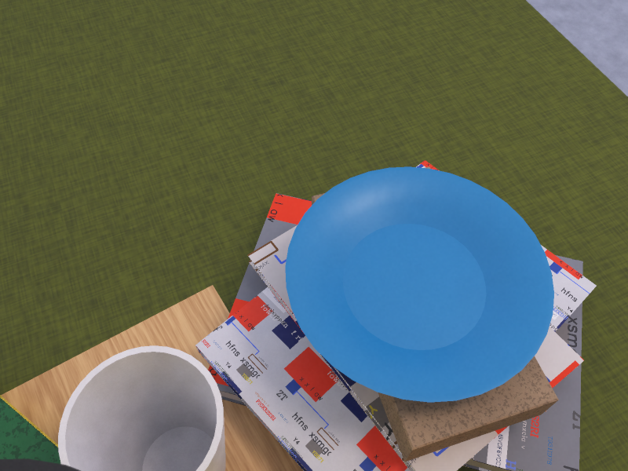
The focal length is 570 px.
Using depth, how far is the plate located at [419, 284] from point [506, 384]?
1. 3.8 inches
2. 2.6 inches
2
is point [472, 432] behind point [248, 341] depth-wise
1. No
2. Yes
1
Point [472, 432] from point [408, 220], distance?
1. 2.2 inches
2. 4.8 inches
2
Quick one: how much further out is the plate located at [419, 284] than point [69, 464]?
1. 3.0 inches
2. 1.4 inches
1
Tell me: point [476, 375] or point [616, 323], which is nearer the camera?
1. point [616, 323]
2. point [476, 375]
2
